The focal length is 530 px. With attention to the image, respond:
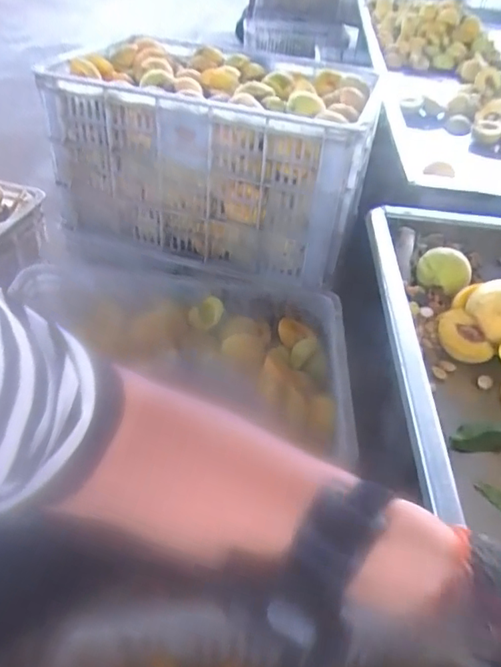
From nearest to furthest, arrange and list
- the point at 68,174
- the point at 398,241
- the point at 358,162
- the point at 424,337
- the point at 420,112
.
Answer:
the point at 424,337 < the point at 398,241 < the point at 358,162 < the point at 68,174 < the point at 420,112

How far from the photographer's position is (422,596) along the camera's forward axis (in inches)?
10.26

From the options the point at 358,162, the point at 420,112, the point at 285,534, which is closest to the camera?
the point at 285,534

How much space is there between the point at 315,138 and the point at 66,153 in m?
0.434

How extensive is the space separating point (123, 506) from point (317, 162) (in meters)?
0.641

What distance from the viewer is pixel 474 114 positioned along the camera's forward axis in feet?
4.367

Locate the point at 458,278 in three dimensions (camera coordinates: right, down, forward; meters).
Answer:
(0.257, -0.068, 0.651)

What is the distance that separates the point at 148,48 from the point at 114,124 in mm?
278

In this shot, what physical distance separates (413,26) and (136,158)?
1912mm

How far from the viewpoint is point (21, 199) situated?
1.094 m

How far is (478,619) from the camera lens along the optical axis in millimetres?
247

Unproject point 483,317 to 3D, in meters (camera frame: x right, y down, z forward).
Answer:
(0.246, -0.017, 0.559)

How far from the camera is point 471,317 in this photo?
58.8 cm

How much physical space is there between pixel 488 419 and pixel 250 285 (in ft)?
1.678

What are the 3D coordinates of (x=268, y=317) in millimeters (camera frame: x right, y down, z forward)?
(32, -29, 950)

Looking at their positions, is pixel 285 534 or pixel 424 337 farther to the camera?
pixel 424 337

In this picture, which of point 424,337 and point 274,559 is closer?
point 274,559

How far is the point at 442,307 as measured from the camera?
24.65 inches

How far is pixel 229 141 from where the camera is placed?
2.626ft

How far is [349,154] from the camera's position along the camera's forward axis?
2.519ft

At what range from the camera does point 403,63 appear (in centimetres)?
204.3

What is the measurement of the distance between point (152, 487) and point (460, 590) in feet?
0.534

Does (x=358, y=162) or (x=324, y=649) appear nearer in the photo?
(x=324, y=649)
